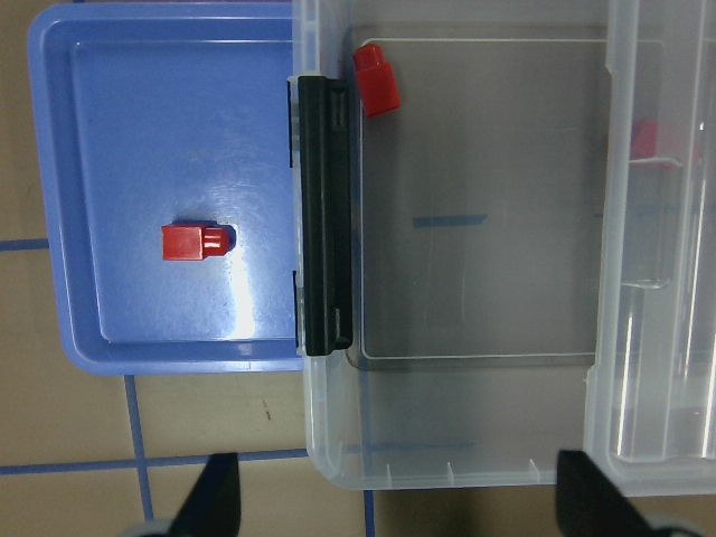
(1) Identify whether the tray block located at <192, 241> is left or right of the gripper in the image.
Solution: left
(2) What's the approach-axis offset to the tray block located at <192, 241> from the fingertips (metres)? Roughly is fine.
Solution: 0.32 metres
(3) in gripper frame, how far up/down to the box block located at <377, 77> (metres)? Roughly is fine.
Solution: up: 0.19 metres
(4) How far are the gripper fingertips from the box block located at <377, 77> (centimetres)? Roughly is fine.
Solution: 37 centimetres
